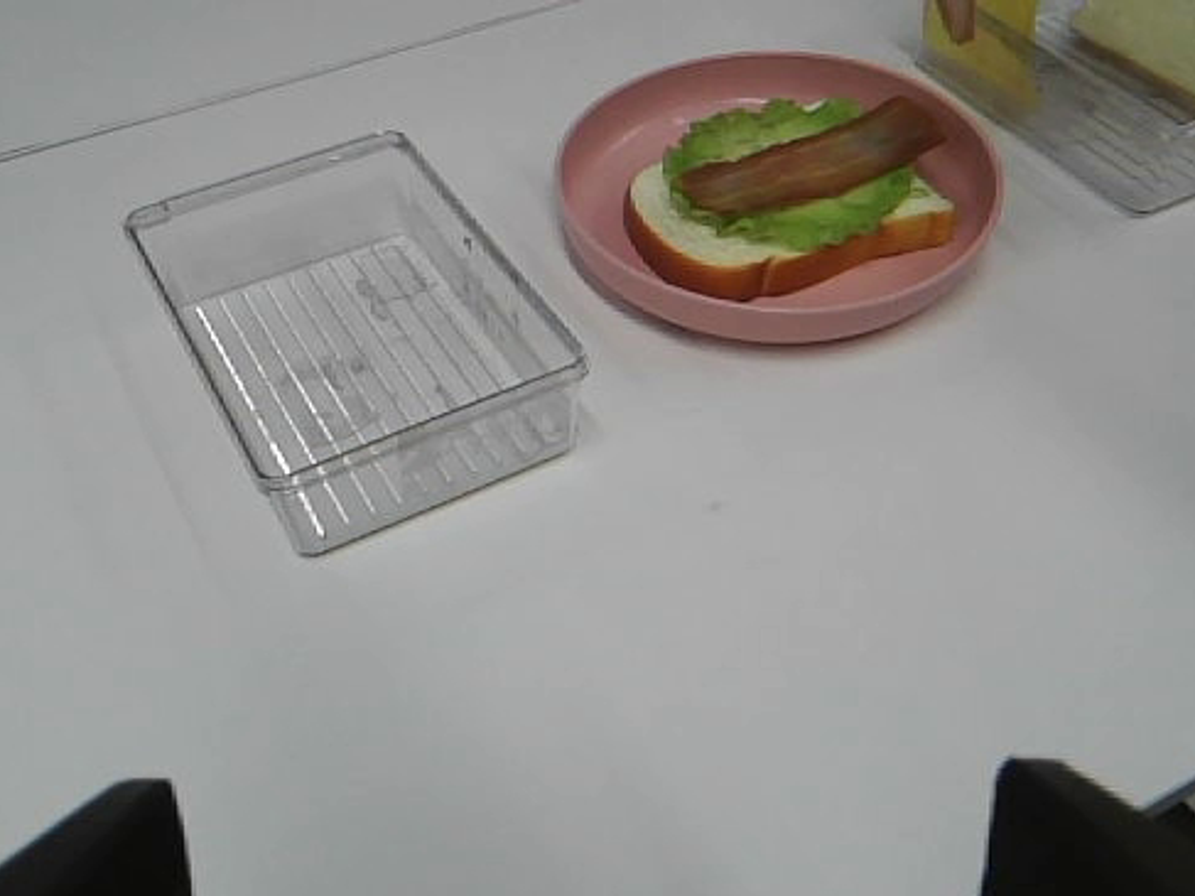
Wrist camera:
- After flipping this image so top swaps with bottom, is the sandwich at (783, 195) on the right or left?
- right
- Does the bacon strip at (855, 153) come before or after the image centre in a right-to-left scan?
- before
